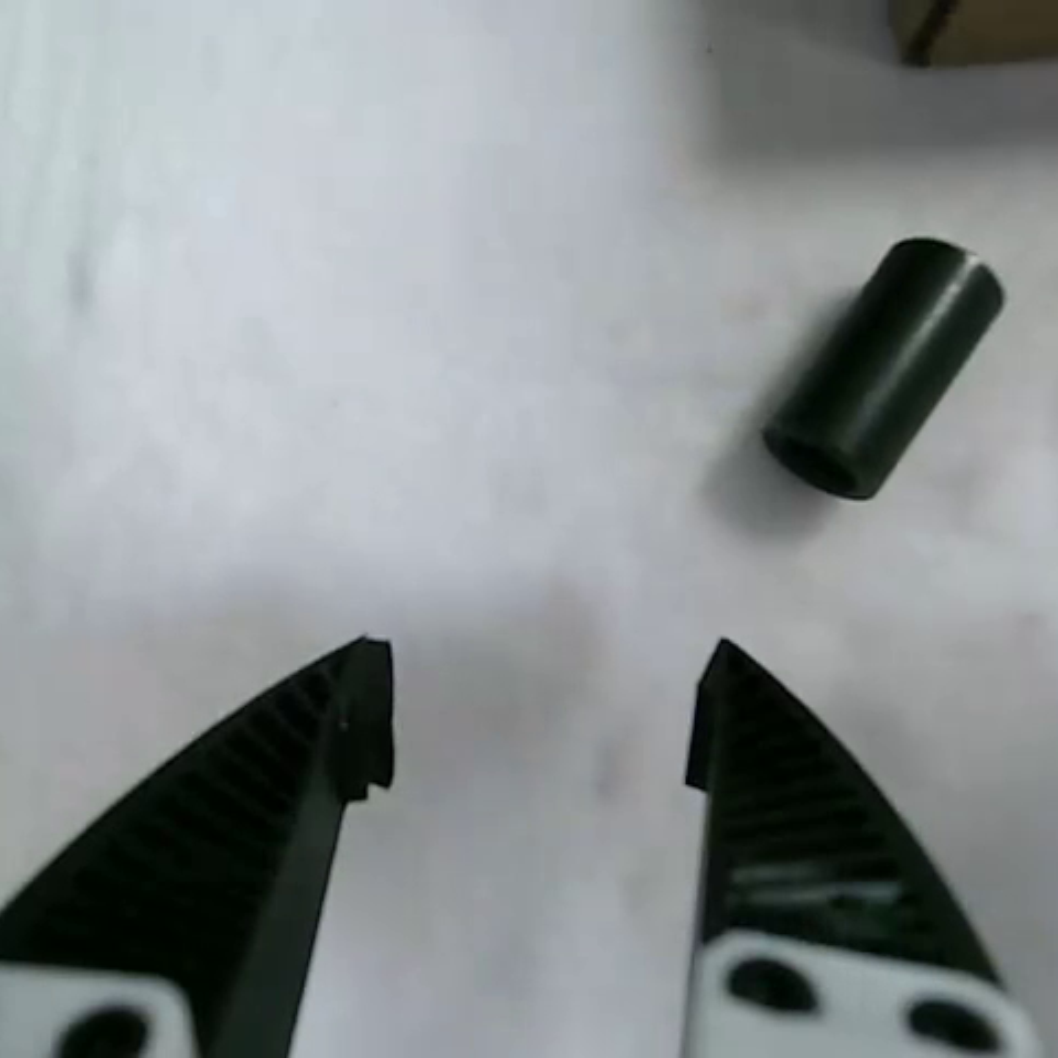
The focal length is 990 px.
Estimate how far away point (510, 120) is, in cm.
16.7
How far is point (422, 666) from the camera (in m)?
0.151
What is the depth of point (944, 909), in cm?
8.3
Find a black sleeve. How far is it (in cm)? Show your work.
Location: (882, 369)
Endpoints: (833, 329), (937, 402)
Size in the image = √((937 − 833)² + (402 − 329)²) = 127 px
Physical size ≈ 1.7 cm
Distance = focal length × physical size ÷ size in the image = 990 × 1.7 ÷ 127 = 13.3 cm
